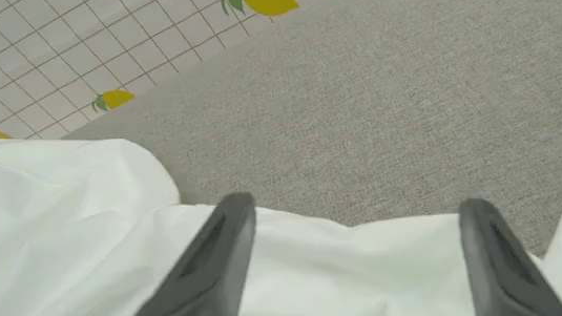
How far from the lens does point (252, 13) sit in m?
0.893

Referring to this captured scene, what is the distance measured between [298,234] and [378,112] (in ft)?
0.311

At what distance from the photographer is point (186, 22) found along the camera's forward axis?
0.898 m

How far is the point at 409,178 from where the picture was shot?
0.213 metres

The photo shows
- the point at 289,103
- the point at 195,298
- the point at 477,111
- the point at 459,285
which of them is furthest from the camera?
the point at 289,103

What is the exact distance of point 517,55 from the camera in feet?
0.766

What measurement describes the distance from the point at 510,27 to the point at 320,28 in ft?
0.451

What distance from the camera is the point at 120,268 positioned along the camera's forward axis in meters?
0.245

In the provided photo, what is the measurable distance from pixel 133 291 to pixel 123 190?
0.064 metres

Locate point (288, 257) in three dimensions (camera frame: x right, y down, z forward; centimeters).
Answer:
(0.3, 3.5, 18.4)

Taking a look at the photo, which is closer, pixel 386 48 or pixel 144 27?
pixel 386 48

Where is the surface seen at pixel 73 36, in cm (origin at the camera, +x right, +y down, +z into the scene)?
(-33.8, -20.1, 90.1)

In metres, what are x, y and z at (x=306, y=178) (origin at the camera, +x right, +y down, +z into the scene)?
(0.013, 0.010, 0.245)

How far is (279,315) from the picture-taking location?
0.552 feet

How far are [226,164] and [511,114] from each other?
0.483 ft

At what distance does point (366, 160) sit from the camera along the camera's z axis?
0.233 metres

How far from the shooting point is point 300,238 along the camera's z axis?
0.181 meters

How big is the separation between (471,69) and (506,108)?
3.6cm

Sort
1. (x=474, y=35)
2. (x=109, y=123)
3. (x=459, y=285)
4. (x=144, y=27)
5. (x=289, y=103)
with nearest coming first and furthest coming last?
(x=459, y=285)
(x=474, y=35)
(x=289, y=103)
(x=109, y=123)
(x=144, y=27)

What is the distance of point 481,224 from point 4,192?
27.5 centimetres

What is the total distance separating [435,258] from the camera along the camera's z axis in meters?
0.166

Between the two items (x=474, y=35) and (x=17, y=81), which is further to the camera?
(x=17, y=81)

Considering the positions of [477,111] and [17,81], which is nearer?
[477,111]
